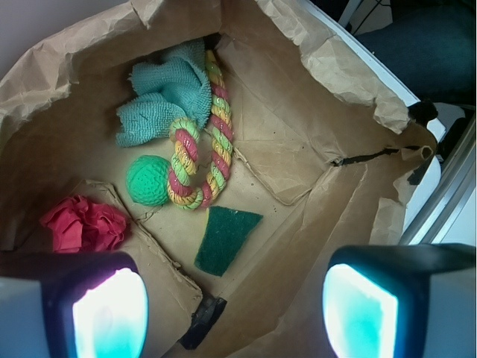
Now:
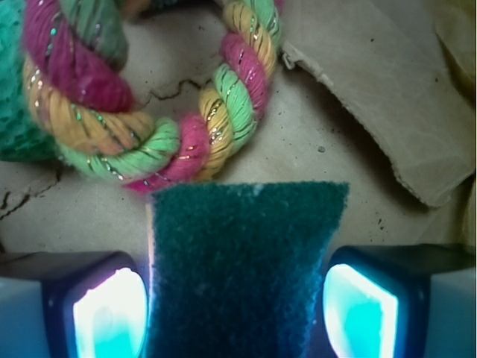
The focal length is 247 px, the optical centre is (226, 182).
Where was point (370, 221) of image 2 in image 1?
[269, 209]
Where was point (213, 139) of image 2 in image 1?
[212, 192]
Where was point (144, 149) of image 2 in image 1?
[195, 201]
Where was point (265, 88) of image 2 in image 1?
[228, 168]
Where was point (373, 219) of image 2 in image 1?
[272, 208]
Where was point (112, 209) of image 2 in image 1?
[182, 214]
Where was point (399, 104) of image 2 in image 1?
[278, 166]
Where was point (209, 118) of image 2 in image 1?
[210, 185]
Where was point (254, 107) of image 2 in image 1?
[224, 178]
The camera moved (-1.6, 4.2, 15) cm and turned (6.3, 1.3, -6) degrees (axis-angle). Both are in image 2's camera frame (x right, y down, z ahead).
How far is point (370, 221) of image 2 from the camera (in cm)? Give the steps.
In image 1: (269, 209)
Lens distortion: small
Corrected for the turn = (269, 209) rotated by (-6.3, -1.3, 6) degrees = (259, 241)
Disparity in x = 259 − 370 = -111 px
Pixels from centre = 259 − 226 = 33 px
Depth = (focal length × move right − pixels from centre × move ahead) ÷ disparity = (247 × (-1.6) − 33 × 15) ÷ (-111) = (-395.2 − 495) ÷ (-111) = -890.2 ÷ (-111) = 8.0 cm
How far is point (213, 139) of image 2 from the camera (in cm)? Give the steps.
In image 1: (212, 192)
Lens distortion: small
Corrected for the turn = (212, 192) rotated by (-6.3, -1.3, 6) degrees = (204, 218)
Disparity in y = 218 − 139 = 79 px
Pixels from centre = 218 − 182 = 36 px
Depth = (focal length × move down − pixels from centre × move ahead) ÷ disparity = (247 × 4.2 − 36 × 15) ÷ 79 = (1037.4 − 540) ÷ 79 = 497.4 ÷ 79 = 6.3 cm
